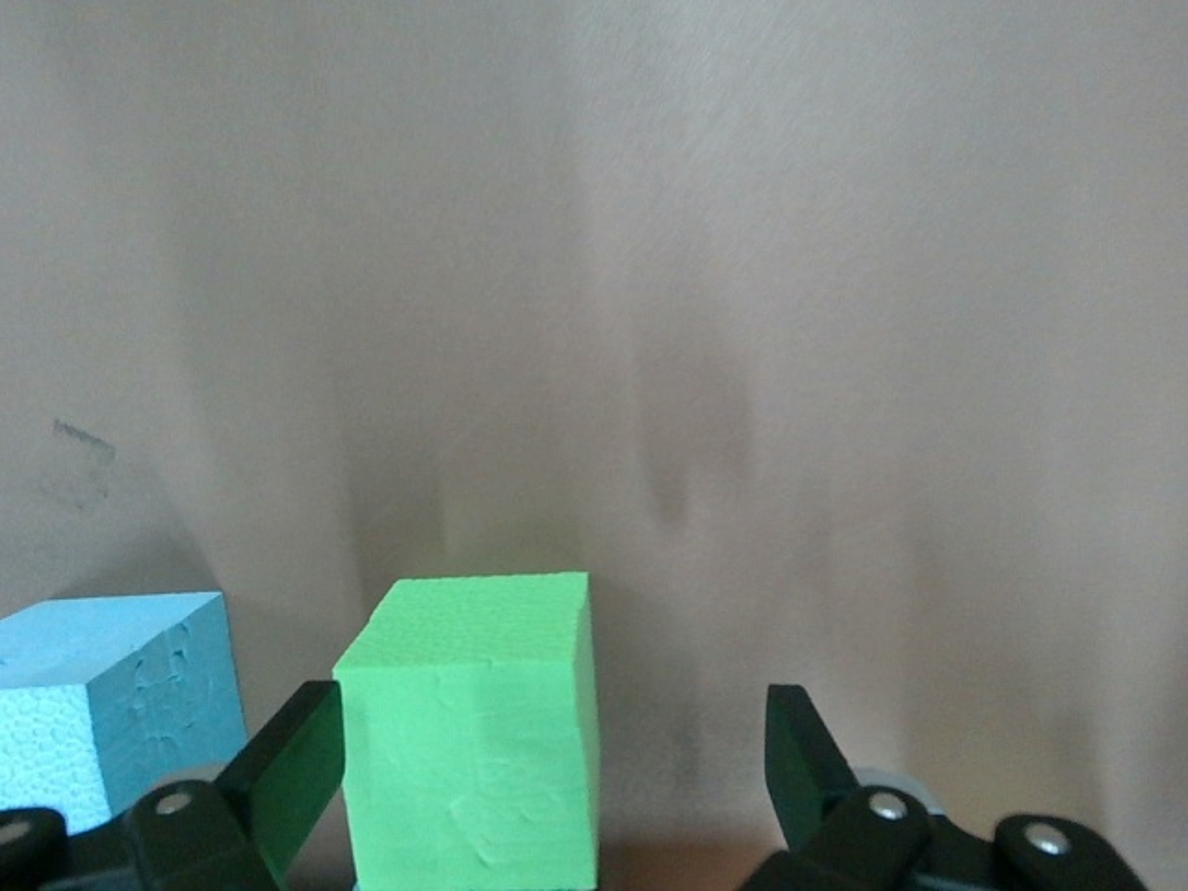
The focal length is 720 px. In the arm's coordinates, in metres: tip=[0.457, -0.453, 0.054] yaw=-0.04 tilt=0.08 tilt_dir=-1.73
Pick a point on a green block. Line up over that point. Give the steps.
Green block: pixel (472, 734)
Where the gripper would land: (555, 719)
Error right in the picture ≈ -0.019 m
Error up in the picture ≈ -0.003 m
Picture right, in the arm's axes = (cos(yaw), sin(yaw)) = (cos(-0.04), sin(-0.04)) = (0.999, -0.040)
Picture up, in the arm's axes = (-sin(yaw), cos(yaw)) = (0.040, 0.999)
Move = error right × picture right + error up × picture up = -0.019 × (0.999, -0.040) + (-0.003) × (0.040, 0.999) = (-0.019, -0.002) m
Target = tip + move = (0.457, -0.453) + (-0.019, -0.002) = (0.438, -0.455) m
Distance to move = √((-0.019)² + (-0.002)²) = 0.019 m
Lined up before the move (within 0.02 m)? 0.019 < 0.02, so yes
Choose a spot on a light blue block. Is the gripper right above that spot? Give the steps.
Light blue block: pixel (110, 697)
Where the gripper would land: (555, 719)
Error right in the picture ≈ -0.112 m
Error up in the picture ≈ 0.002 m
Picture right, in the arm's axes = (cos(yaw), sin(yaw)) = (cos(-0.04), sin(-0.04)) = (0.999, -0.040)
Picture up, in the arm's axes = (-sin(yaw), cos(yaw)) = (0.040, 0.999)
Move = error right × picture right + error up × picture up = -0.112 × (0.999, -0.040) + 0.002 × (0.040, 0.999) = (-0.112, 0.006) m
Target = tip + move = (0.457, -0.453) + (-0.112, 0.006) = (0.345, -0.447) m
Distance to move = √((-0.112)² + 0.006²) = 0.112 m
Lined up (within 0.02 m)? 0.112 ≥ 0.02, so no
